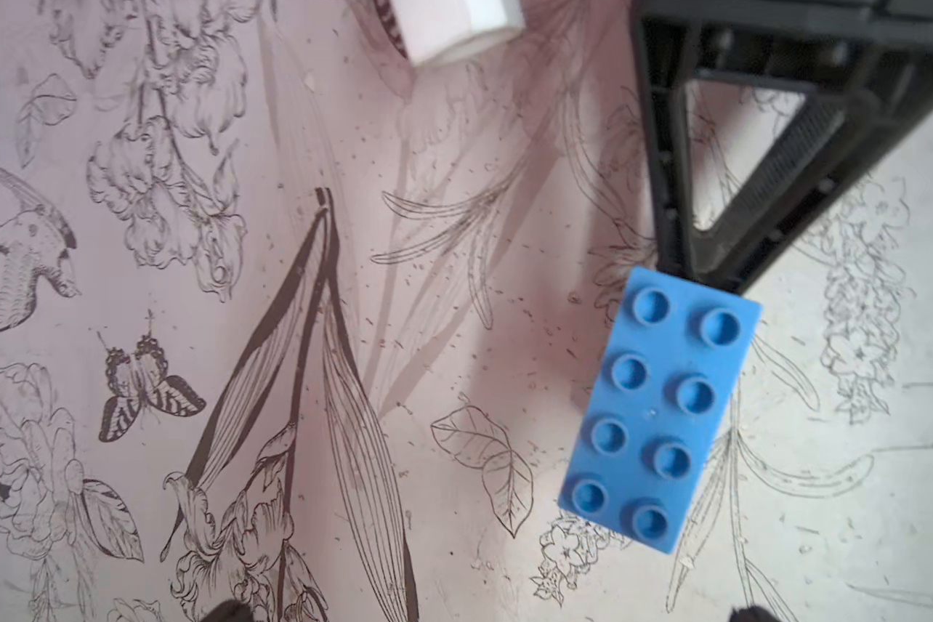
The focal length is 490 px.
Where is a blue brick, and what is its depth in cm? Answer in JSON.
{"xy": [657, 412], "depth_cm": 11.9}
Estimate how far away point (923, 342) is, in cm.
18.4
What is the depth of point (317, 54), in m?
0.25
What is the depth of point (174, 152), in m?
0.28
